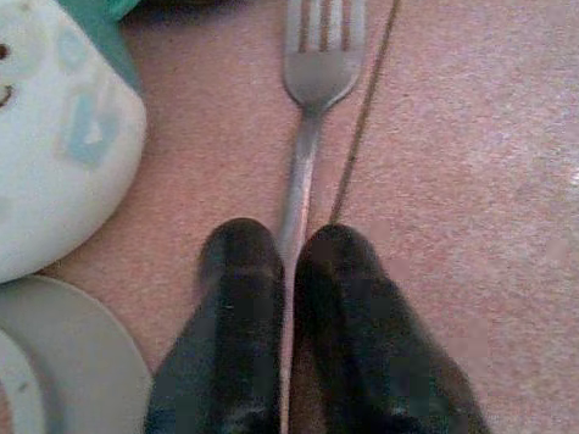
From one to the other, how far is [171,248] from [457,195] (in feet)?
0.217

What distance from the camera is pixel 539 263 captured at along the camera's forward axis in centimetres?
10.1

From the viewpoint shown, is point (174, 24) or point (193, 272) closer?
point (193, 272)

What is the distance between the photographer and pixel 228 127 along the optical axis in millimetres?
131

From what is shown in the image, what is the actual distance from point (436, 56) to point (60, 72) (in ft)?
0.324

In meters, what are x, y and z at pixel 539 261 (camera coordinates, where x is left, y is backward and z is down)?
(-0.050, -0.101, 0.009)

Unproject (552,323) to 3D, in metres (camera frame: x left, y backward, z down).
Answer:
(-0.049, -0.094, 0.020)

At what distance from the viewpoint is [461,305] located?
97 millimetres

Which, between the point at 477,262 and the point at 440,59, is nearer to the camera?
the point at 477,262

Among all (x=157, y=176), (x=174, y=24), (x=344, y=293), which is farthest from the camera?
(x=174, y=24)

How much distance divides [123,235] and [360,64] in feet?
0.261

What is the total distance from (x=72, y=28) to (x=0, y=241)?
41 mm

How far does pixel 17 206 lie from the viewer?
0.280ft

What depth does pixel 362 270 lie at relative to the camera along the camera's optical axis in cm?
9.0

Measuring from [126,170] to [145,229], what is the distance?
0.016 metres

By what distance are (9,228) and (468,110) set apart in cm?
10.8

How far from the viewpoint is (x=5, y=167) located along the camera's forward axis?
0.080 metres

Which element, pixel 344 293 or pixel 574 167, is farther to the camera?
pixel 574 167

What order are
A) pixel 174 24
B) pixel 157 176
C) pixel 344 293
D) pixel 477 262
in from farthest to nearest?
pixel 174 24 → pixel 157 176 → pixel 477 262 → pixel 344 293

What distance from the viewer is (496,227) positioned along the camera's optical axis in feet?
0.350

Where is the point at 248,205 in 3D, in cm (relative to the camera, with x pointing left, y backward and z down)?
(1.0, -11.6, -0.3)

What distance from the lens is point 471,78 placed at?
0.430ft

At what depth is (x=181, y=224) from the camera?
0.115m
